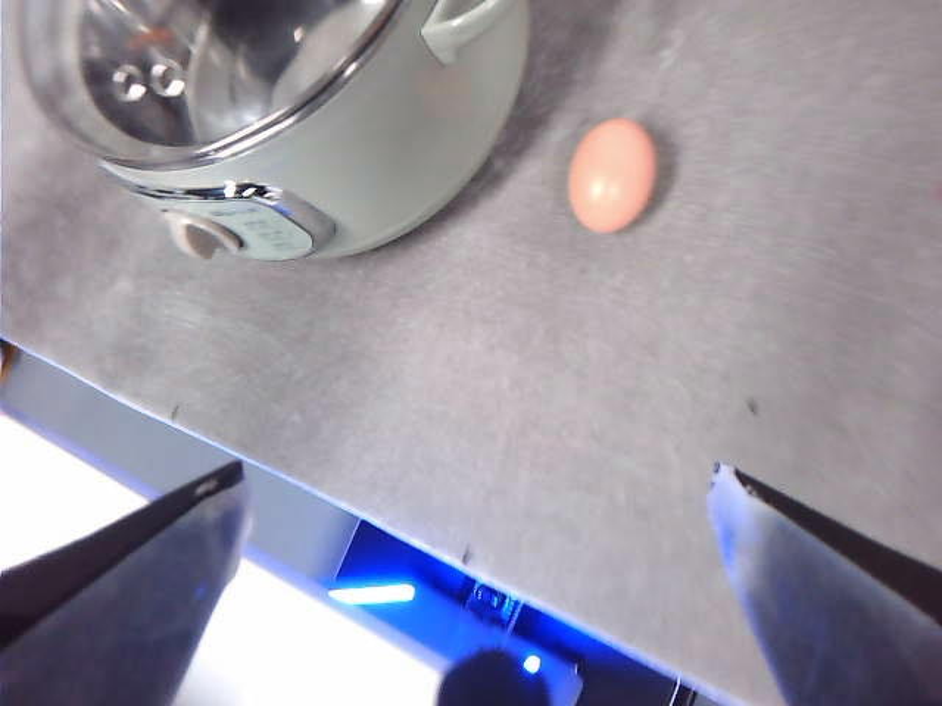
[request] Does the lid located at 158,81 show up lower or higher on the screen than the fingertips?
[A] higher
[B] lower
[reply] A
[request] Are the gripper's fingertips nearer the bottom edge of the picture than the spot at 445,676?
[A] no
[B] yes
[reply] A
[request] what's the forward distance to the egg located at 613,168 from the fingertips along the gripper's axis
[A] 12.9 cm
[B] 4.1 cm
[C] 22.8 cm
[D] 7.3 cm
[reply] C
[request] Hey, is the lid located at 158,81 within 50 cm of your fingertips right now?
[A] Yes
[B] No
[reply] A
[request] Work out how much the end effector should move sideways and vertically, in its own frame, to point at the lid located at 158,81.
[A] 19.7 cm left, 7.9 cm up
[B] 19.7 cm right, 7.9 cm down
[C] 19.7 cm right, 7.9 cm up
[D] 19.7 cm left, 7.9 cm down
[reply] A
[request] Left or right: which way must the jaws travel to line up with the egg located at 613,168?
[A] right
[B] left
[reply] A
